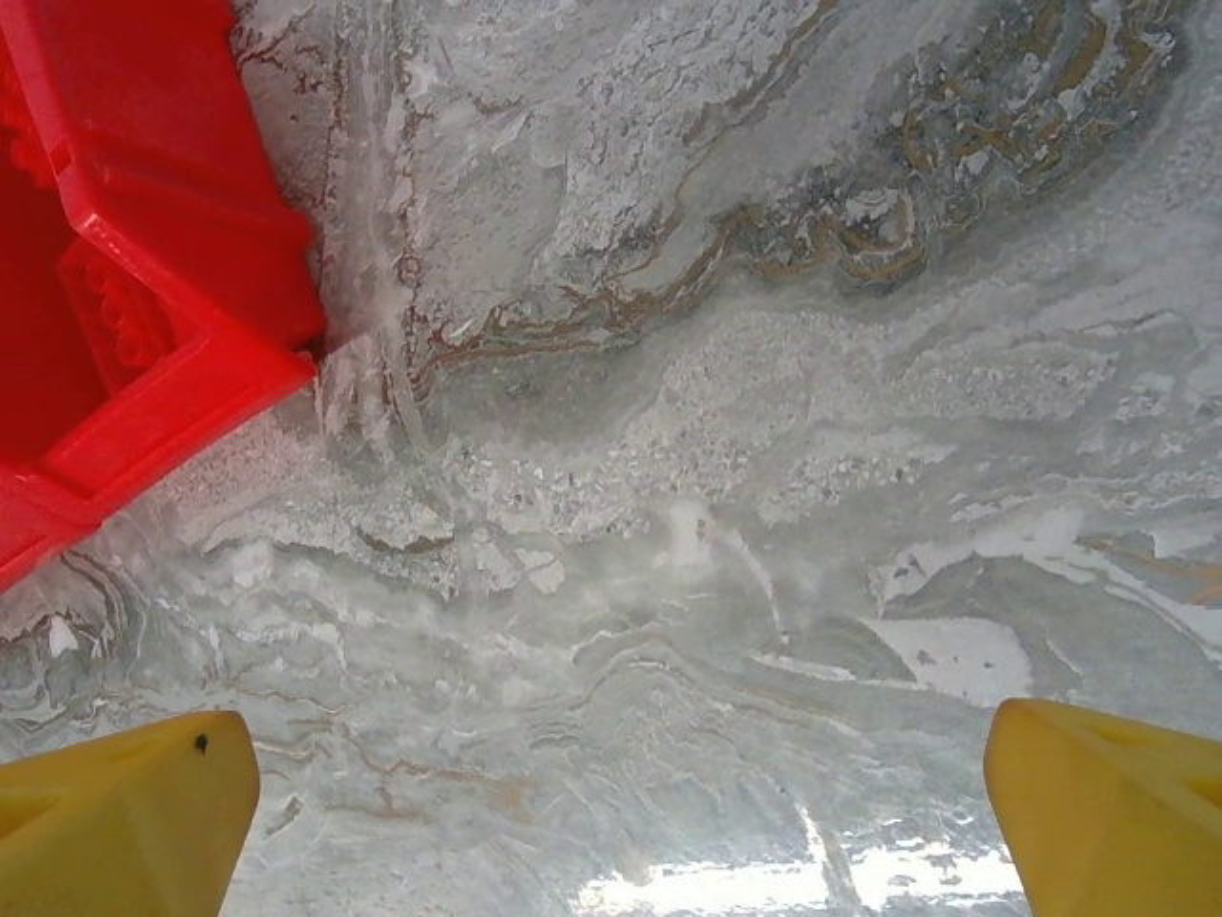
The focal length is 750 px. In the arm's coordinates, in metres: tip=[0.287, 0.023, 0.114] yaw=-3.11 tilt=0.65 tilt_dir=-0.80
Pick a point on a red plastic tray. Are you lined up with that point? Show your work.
Red plastic tray: pixel (142, 104)
Spot straight below the gripper: (805, 607)
Offset right in the image ≈ -0.167 m
Offset up in the image ≈ 0.141 m
Image right, in the arm's axes = (cos(yaw), sin(yaw)) = (cos(-3.11), sin(-3.11)) = (-1.000, -0.032)
Image up, in the arm's axes = (-sin(yaw), cos(yaw)) = (0.032, -1.000)
Move = offset right × image right + offset up × image up = -0.167 × (-1.000, -0.032) + 0.141 × (0.032, -1.000) = (0.172, -0.136) m
Goal = tip + move = (0.287, 0.023) + (0.172, -0.136) = (0.459, -0.113) m
Length of the move = √(0.172² + (-0.136)²) = 0.219 m
Lined up (within 0.02 m)? 0.219 ≥ 0.02, so no
